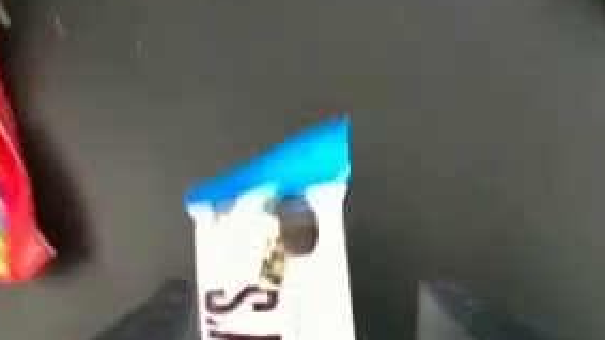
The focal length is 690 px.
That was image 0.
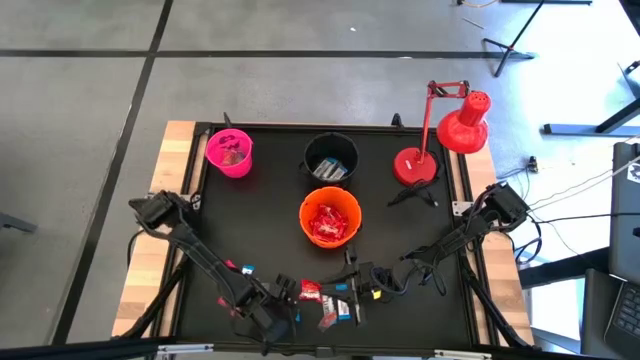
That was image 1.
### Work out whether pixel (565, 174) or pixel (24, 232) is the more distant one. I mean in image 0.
Pixel (565, 174)

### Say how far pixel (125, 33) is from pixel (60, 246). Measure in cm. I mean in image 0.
4.9 cm

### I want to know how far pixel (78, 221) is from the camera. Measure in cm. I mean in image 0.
14.5 cm

